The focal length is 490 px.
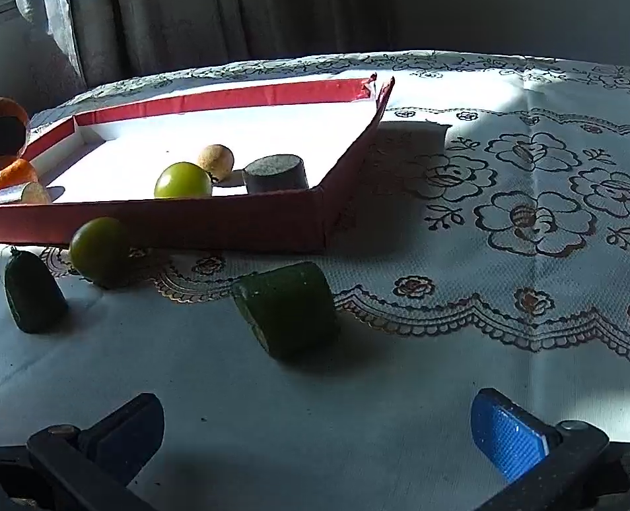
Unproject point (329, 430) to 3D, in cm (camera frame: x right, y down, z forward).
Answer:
(0.5, 5.7, 15.5)

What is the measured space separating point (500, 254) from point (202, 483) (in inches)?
6.41

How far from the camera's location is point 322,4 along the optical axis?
3.741ft

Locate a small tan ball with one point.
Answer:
(216, 159)

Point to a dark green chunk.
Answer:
(287,308)

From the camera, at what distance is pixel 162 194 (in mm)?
275

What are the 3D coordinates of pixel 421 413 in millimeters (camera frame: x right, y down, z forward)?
(35, 52, 156)

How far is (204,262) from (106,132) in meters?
0.281

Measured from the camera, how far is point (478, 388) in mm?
161

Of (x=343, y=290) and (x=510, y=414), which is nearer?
(x=510, y=414)

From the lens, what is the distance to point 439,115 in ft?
1.273

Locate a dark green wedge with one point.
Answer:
(34, 291)

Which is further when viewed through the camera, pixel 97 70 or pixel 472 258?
pixel 97 70

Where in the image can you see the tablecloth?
(555,250)

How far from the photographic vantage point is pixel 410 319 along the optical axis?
0.195 m

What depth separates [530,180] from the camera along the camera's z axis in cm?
27.9

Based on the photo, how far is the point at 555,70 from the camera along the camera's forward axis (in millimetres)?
495

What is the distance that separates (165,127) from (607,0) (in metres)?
1.053

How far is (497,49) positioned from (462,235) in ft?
3.606

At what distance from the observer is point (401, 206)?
27.1 centimetres

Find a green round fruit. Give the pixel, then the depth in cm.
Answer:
[183, 179], 27.4 cm

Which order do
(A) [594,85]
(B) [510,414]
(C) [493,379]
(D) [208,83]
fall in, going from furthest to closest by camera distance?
1. (D) [208,83]
2. (A) [594,85]
3. (C) [493,379]
4. (B) [510,414]

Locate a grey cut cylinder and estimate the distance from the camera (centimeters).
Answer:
(275,173), 24.7 centimeters
